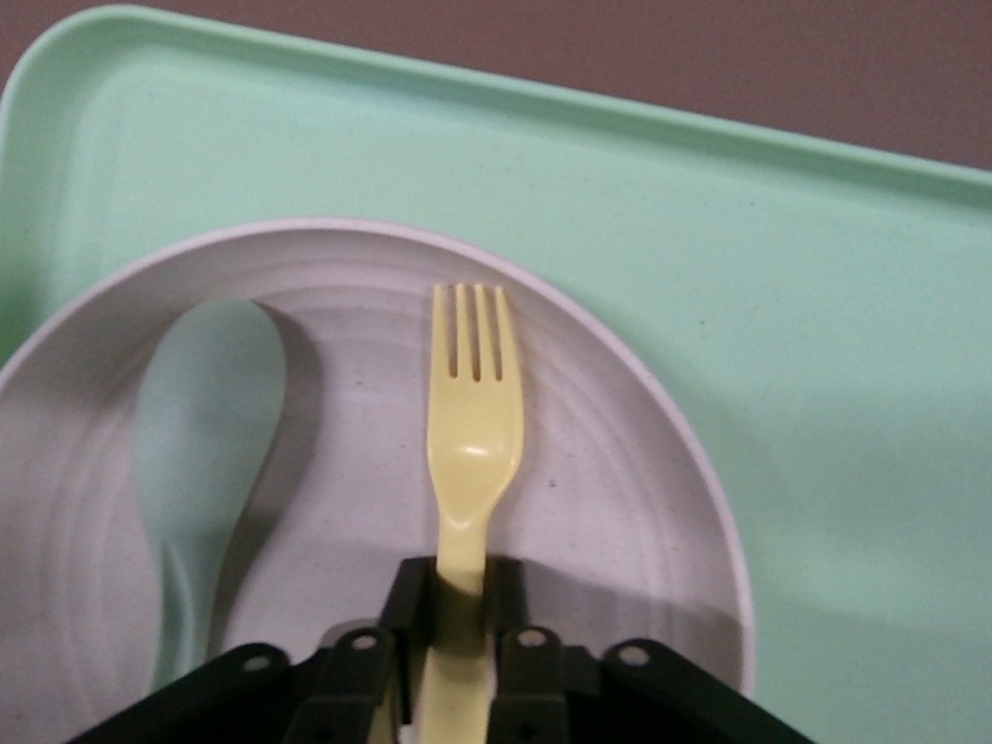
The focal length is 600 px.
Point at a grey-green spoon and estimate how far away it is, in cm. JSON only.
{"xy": [210, 417], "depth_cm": 14.5}
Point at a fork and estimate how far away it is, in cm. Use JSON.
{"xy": [470, 450], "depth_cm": 14.9}
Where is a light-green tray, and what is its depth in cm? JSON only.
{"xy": [806, 278], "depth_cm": 15.3}
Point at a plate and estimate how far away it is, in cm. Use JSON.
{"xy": [619, 465], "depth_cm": 15.4}
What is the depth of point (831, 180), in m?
0.15
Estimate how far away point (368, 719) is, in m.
0.09
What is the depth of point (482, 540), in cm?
14.9
